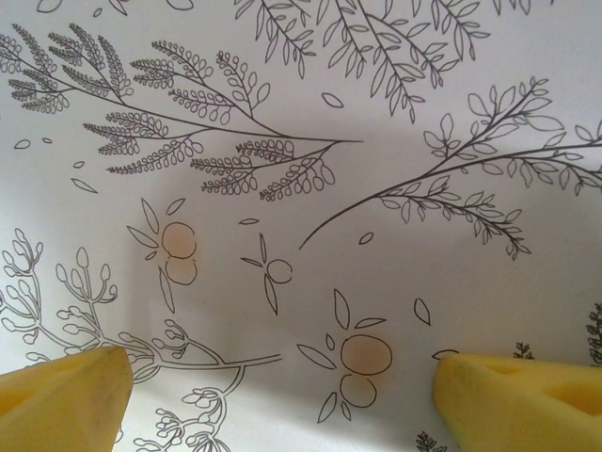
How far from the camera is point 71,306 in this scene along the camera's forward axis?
111 mm

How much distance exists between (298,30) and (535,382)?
0.301 ft

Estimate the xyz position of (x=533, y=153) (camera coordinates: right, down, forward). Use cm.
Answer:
(5.0, -1.6, 7.9)

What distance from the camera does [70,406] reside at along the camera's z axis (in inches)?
2.54

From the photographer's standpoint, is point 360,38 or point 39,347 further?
point 39,347

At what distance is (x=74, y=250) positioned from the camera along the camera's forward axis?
0.108 meters

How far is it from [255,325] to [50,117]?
84mm

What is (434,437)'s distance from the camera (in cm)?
9.1

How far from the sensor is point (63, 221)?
108mm

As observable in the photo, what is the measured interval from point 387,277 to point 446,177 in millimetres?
27

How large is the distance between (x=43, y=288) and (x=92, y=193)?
0.036 m

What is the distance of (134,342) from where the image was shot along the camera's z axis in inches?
4.23

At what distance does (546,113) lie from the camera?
0.078m

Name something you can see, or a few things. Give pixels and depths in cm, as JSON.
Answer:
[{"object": "worktop", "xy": [376, 94], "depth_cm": 8.5}]

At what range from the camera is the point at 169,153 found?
0.321 ft

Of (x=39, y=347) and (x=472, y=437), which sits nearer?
(x=472, y=437)

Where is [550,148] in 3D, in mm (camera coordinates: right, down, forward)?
(53, -17, 78)

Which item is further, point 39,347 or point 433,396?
point 39,347
